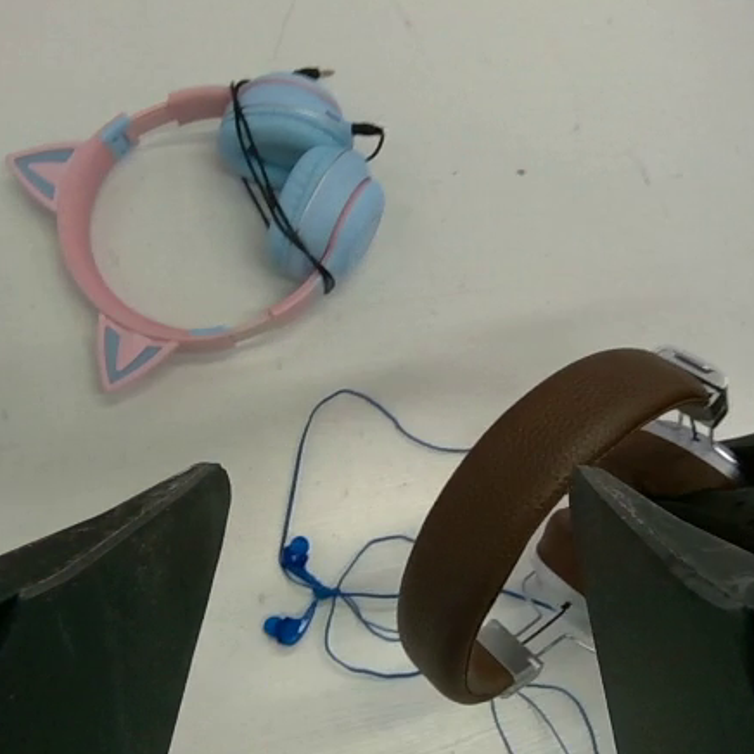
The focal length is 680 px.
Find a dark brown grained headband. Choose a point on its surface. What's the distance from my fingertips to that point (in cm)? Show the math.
Where the fingertips would meet: at (396, 480), depth: about 14.9 cm
Dark brown grained headband: at (569, 422), depth: about 21.7 cm
Ahead = object depth - fingertip depth = 21.7 - 14.9 = 6.8 cm
Right of the fingertips: about 5.3 cm
Down from the fingertips: about -1.1 cm
Total distance = sqrt(ahead^2 + right^2 + down^2) = sqrt(6.8^2 + 5.3^2 + (-1.1)^2) = 8.7 cm
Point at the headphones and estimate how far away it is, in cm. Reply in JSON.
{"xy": [286, 134], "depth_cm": 42.3}
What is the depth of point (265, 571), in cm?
41.6
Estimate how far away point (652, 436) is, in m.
0.311
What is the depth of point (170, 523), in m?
0.115
